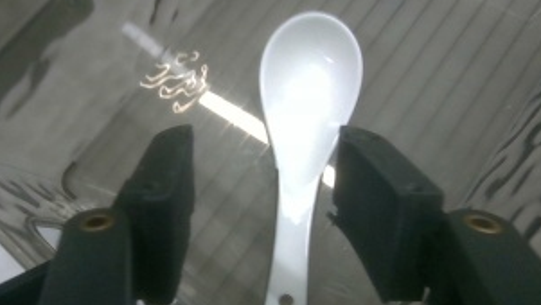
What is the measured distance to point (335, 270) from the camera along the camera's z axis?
0.545 ft

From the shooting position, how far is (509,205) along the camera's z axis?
0.430 ft

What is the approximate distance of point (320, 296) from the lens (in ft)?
0.537

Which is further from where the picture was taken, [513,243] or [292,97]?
[292,97]

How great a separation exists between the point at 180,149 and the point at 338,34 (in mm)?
102

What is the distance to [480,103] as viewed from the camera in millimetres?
183

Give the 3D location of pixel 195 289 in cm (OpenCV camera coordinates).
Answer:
(-3.2, 5.8, 16.5)

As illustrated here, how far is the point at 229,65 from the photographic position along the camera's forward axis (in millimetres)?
189

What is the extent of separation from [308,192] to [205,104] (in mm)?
64

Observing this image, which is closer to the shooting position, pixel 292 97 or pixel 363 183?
pixel 363 183

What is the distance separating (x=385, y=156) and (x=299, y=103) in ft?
0.274

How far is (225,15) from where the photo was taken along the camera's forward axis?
0.641 ft

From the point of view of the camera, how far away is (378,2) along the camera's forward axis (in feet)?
0.644

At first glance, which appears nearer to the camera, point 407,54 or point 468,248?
point 468,248

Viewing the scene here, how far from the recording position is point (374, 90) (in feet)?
0.606

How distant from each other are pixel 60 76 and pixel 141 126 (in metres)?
0.050

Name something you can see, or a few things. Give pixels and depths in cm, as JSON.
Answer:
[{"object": "white ceramic spoon", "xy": [308, 94], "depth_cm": 16.7}]

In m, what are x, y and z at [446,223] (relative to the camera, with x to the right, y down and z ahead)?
(0.030, 0.012, 0.072)
